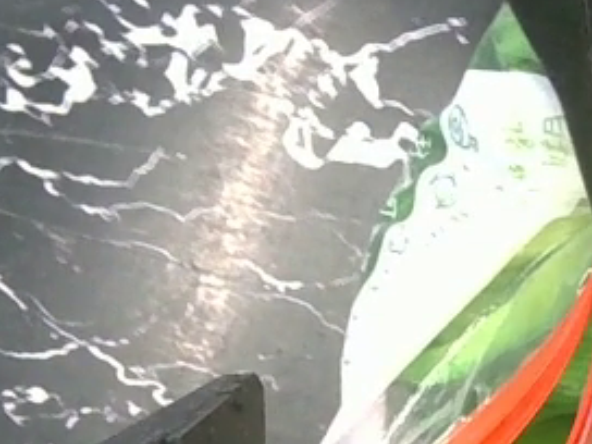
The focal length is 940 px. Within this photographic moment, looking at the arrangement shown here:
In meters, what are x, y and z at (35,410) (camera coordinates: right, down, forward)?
(-0.103, 0.077, 0.411)

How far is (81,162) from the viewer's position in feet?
1.430

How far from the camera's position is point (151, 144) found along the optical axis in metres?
0.427

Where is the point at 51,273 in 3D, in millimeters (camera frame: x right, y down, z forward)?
(-99, 22, 426)

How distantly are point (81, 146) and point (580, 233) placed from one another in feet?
0.988

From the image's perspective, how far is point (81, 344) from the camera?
0.413 meters

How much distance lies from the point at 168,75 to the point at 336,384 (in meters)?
0.156

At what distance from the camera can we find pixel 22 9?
466 mm

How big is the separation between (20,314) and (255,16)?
0.160 meters

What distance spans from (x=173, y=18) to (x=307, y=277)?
135 millimetres

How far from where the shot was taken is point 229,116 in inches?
16.51

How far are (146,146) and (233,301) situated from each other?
0.080 metres

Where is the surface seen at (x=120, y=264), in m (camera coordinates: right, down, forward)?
(-0.070, 0.018, 0.416)

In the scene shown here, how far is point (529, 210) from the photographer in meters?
0.184

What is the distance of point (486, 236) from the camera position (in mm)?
186

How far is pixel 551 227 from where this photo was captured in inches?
7.03

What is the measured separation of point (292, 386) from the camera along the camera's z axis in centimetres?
37.8
